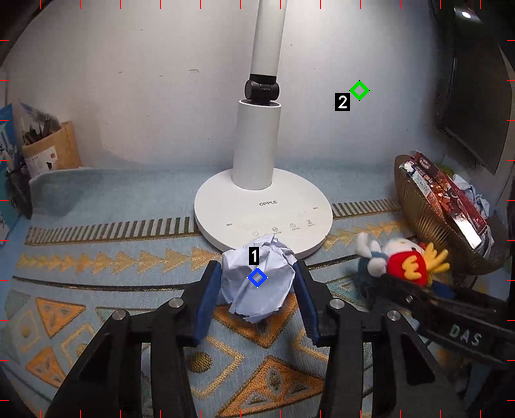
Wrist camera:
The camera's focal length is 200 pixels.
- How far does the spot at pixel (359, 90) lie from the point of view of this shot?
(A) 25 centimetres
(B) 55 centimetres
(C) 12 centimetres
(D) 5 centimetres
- (A) 25 centimetres
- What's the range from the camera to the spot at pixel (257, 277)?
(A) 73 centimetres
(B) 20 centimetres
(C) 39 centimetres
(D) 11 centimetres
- (D) 11 centimetres
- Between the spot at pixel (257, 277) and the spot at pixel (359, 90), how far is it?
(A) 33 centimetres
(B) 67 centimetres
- (A) 33 centimetres
